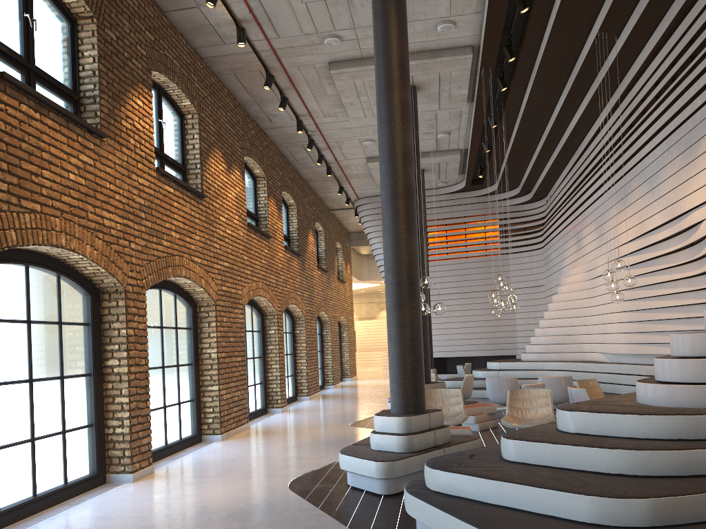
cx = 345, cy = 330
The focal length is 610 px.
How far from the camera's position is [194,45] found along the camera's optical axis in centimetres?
932

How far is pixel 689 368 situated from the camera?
4.36 m

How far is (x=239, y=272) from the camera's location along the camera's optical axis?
11056 millimetres

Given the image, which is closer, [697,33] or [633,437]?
[633,437]

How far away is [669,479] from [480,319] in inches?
591

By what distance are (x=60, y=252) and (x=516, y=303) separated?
8409 millimetres

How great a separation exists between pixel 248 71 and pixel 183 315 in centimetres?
433

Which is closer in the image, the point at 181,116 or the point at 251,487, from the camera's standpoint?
the point at 251,487

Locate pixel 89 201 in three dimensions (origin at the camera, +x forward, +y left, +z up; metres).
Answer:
(6.34, 2.67, 1.34)

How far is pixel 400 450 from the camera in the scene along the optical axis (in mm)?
6084

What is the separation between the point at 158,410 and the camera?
27.8ft

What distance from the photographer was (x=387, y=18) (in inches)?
252

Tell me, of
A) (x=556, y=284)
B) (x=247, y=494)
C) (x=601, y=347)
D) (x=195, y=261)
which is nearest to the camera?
(x=247, y=494)

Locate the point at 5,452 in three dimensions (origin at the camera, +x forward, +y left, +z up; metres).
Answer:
(5.47, 3.06, -1.11)

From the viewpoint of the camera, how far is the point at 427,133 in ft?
45.2

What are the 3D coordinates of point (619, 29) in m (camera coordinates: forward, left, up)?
(8.31, -3.74, 4.11)

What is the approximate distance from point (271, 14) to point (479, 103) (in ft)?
15.6

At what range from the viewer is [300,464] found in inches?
296

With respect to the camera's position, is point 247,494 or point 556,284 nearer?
point 247,494

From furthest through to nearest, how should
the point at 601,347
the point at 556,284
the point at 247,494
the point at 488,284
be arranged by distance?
the point at 488,284 > the point at 556,284 > the point at 601,347 > the point at 247,494

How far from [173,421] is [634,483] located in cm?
677

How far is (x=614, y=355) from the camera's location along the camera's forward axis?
11.0m

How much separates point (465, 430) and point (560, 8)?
18.6 feet
